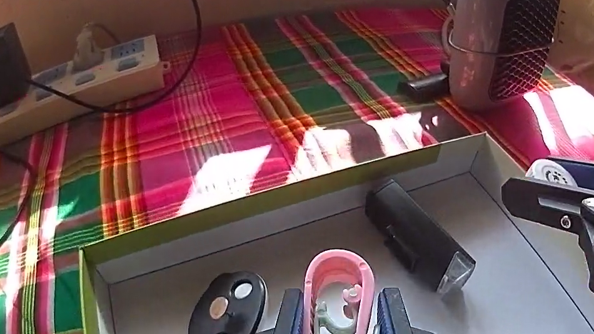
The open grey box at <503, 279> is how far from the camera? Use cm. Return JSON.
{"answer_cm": 20.1}
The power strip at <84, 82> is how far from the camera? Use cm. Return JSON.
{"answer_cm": 26.4}
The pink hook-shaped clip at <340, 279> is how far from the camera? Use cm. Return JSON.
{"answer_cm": 12.0}
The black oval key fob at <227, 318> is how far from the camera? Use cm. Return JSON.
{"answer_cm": 15.3}
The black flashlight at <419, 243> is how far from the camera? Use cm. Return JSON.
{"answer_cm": 18.3}
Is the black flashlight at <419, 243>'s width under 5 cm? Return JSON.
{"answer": true}
